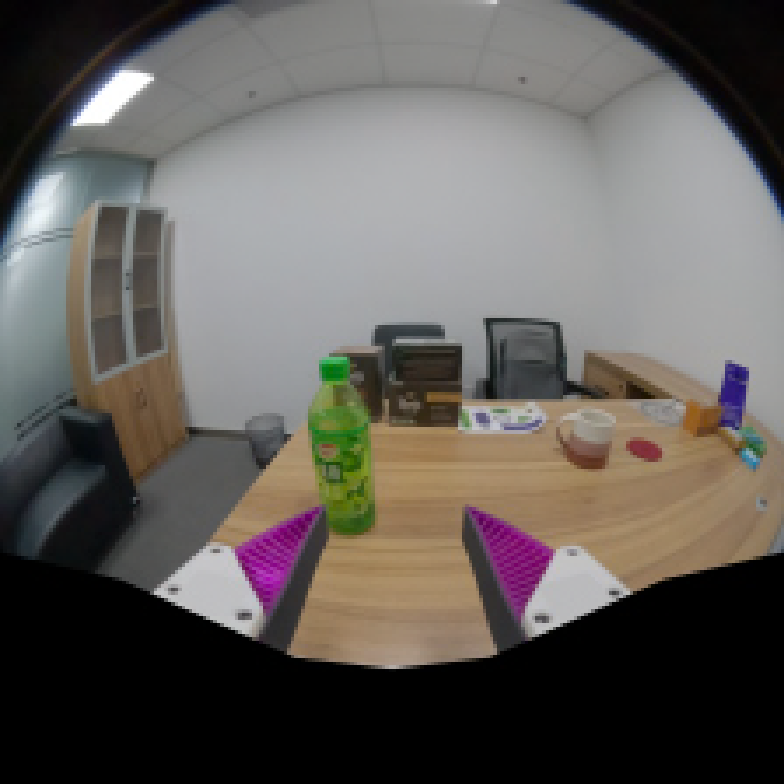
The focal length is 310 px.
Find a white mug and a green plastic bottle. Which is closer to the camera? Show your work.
White mug: at (589, 446), depth ≈ 40.9 cm
Green plastic bottle: at (337, 421), depth ≈ 28.4 cm
Comparison: 28.4 < 40.9
Closer: green plastic bottle
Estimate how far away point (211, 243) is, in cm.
171.9
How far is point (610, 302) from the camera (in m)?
1.628
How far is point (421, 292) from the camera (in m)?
1.746
